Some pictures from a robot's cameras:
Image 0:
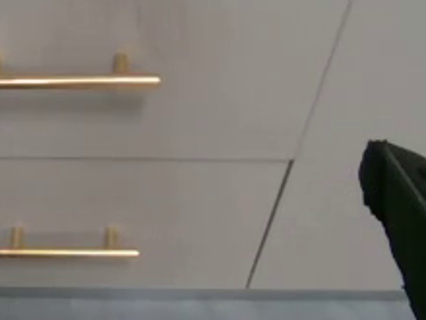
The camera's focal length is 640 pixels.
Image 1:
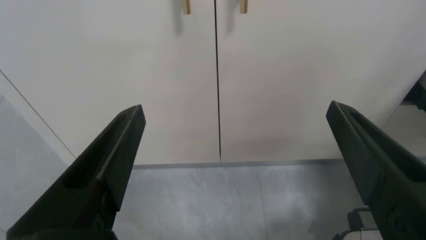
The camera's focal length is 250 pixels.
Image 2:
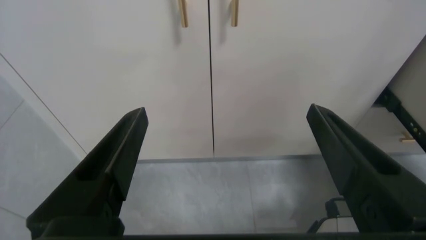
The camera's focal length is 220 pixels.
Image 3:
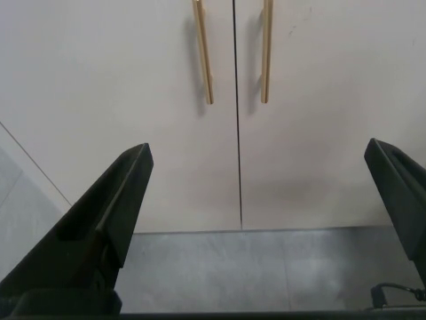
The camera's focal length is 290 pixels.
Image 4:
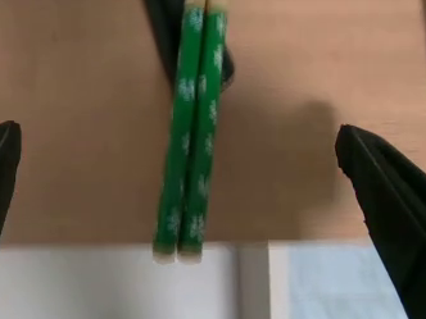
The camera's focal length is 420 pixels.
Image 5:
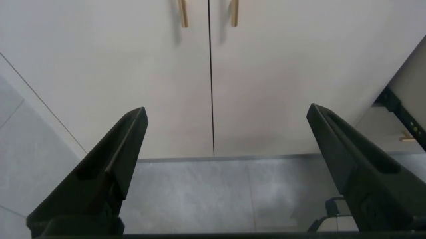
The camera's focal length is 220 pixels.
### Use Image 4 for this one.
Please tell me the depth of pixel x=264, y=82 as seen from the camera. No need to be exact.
About 160 mm from the camera.

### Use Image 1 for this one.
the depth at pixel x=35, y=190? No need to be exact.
It's 562 mm away.

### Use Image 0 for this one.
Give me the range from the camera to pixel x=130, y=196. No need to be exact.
Pixel x=130, y=196 sits about 600 mm away.

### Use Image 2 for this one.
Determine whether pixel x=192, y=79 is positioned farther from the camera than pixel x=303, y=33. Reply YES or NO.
YES

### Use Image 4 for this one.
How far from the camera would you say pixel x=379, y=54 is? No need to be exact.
Around 169 mm.

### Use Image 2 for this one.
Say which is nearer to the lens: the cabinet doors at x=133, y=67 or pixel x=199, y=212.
The cabinet doors at x=133, y=67 is nearer the lens.

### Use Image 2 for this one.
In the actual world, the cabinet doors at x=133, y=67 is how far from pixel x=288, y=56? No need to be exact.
Approximately 301 mm.

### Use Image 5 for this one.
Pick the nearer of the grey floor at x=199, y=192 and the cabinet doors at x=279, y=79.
Closer: the cabinet doors

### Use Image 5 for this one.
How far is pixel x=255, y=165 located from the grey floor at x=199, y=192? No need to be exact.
Roughly 221 mm.

